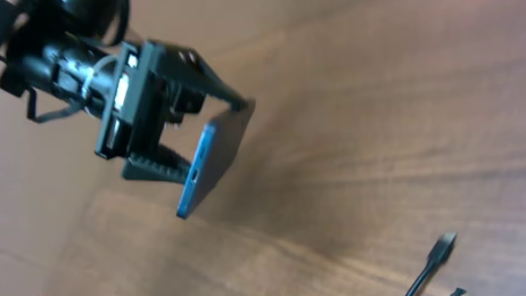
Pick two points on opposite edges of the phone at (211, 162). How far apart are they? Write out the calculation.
True size ≈ 8.1 cm
Edge pixels: (191, 213), (232, 110)
Apparent size = √((232 − 191)² + (213 − 110)²) = 111 px
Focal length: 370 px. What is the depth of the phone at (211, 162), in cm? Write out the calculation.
Distance from the camera = focal length × true size ÷ apparent size = 370 × 8.1 ÷ 111 = 27.0 cm
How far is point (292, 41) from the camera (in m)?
0.62
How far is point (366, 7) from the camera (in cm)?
52.4
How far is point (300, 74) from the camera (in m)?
0.56
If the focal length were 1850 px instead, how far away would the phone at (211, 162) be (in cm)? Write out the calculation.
Distance from the camera = focal length × true size ÷ apparent size = 1850 × 8.1 ÷ 111 = 135.0 cm
